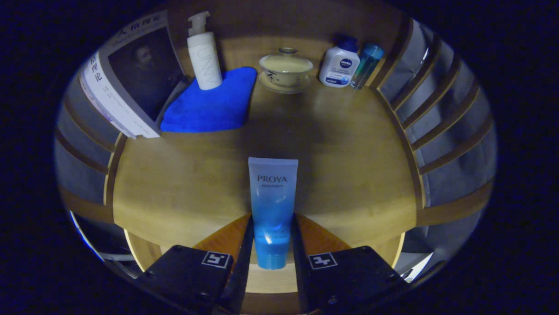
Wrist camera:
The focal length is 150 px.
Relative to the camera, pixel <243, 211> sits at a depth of 16 centimetres.
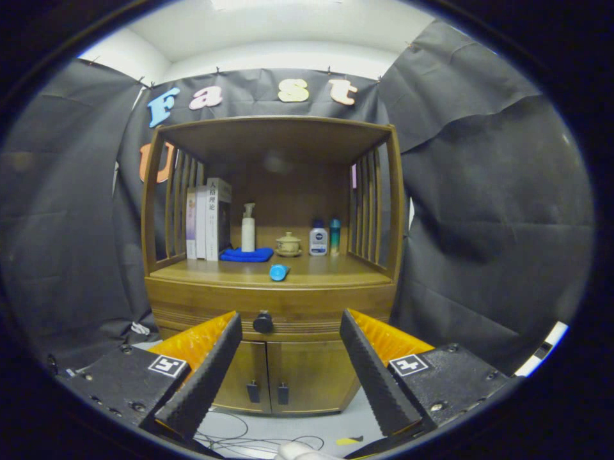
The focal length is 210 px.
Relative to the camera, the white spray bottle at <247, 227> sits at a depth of 67 centimetres.
